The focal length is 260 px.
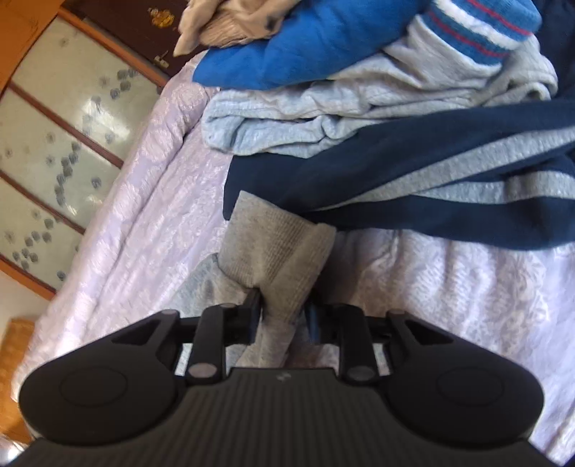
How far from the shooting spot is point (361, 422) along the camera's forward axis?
1.57 inches

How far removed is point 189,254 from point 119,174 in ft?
3.037

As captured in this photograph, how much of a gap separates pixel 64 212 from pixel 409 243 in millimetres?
2395

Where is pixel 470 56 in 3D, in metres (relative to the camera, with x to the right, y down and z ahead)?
(0.073, -0.067, 0.068)

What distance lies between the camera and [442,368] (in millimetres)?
51

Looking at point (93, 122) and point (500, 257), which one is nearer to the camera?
point (500, 257)

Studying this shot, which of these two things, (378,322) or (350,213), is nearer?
(378,322)

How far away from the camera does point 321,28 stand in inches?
3.86

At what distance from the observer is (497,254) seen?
0.092 meters

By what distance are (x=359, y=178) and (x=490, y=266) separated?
0.251 ft

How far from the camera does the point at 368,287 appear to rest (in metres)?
0.138

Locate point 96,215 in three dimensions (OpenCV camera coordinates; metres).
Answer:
(-1.029, -0.081, 1.233)

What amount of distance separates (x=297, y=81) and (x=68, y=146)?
2.240m

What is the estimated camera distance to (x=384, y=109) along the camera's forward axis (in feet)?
0.410

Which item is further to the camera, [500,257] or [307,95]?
[307,95]

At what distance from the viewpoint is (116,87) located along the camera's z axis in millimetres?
1561

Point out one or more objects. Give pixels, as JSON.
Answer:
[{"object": "pants", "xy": [276, 236]}]

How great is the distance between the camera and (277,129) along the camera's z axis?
18.7 cm
